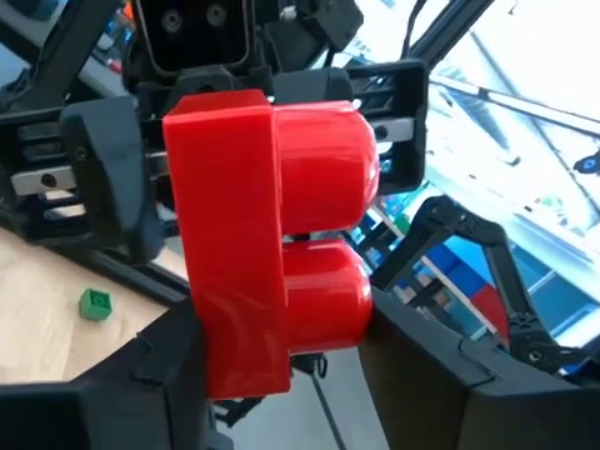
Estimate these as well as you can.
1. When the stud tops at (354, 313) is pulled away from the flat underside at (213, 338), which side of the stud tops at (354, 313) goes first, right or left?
Right
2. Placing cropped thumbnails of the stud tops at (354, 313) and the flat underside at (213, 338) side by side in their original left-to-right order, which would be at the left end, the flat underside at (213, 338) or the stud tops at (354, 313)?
The flat underside
